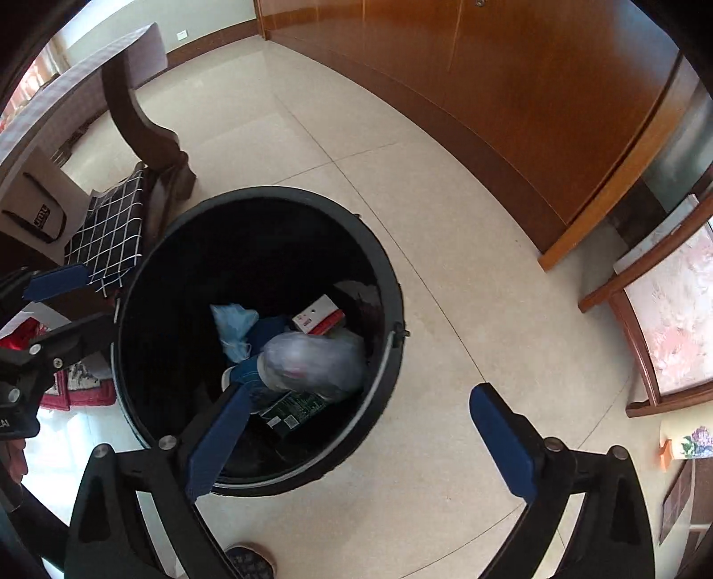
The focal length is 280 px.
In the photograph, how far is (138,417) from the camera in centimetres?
14.5

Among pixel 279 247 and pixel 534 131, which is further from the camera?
pixel 534 131

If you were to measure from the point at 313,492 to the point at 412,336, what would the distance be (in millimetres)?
285

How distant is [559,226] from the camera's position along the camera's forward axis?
392 mm

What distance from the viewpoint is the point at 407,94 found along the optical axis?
22.25 inches

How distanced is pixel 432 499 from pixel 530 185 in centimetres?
56.8

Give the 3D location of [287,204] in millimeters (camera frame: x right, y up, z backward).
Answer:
(-60, 86, -212)

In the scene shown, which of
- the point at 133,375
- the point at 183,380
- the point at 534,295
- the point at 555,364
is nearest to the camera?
the point at 133,375

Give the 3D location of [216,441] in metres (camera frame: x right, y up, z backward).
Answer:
(-0.048, -0.045, -0.075)

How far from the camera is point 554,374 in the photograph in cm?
38.8

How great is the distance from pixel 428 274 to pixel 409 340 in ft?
0.403

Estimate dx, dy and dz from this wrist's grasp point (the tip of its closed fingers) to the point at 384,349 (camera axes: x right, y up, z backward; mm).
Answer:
(14, 12, -30)

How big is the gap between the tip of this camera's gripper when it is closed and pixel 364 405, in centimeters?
2.6

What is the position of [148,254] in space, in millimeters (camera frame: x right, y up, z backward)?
(-193, 48, -193)

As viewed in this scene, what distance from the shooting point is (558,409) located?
36.5cm

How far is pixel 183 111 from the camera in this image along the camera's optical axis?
2.479 feet

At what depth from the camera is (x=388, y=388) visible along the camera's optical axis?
15.5 centimetres

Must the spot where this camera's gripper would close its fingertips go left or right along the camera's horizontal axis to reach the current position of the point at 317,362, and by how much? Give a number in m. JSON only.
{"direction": "left", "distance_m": 0.039}

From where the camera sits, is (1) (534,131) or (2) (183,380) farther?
(1) (534,131)

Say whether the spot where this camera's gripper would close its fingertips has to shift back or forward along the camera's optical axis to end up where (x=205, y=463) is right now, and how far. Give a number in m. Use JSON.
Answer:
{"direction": "back", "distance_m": 0.064}

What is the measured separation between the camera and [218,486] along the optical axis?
125 mm

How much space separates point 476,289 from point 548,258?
0.592 ft

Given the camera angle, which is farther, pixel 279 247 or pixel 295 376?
pixel 279 247

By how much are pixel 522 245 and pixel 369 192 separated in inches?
13.16

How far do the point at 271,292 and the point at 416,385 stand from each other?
24.7 cm

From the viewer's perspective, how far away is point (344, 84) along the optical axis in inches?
28.95

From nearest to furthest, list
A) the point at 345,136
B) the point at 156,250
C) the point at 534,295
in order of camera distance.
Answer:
the point at 156,250 < the point at 534,295 < the point at 345,136
